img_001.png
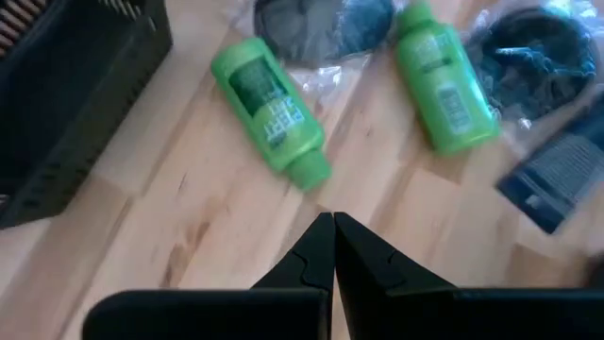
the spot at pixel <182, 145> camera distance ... 20 cm
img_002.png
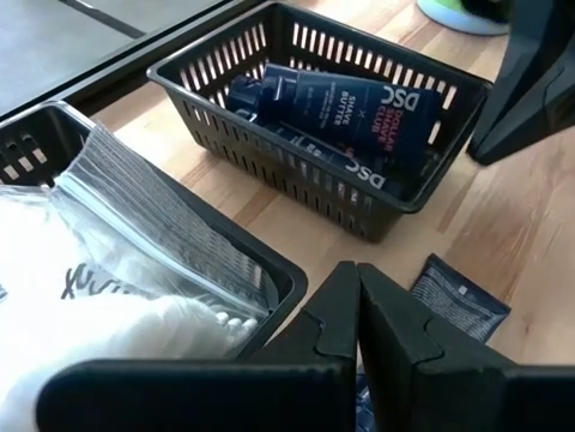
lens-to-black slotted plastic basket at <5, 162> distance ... 19 cm
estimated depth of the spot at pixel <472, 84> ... 20 cm
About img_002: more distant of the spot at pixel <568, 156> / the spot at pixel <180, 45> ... the spot at pixel <180, 45>
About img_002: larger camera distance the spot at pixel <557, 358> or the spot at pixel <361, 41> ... the spot at pixel <361, 41>
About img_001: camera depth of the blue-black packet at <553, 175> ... 19 cm
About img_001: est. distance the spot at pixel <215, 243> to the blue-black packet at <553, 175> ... 21 cm
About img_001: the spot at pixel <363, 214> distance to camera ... 19 cm
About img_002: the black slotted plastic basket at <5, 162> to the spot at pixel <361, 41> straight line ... 20 cm
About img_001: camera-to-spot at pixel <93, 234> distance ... 18 cm
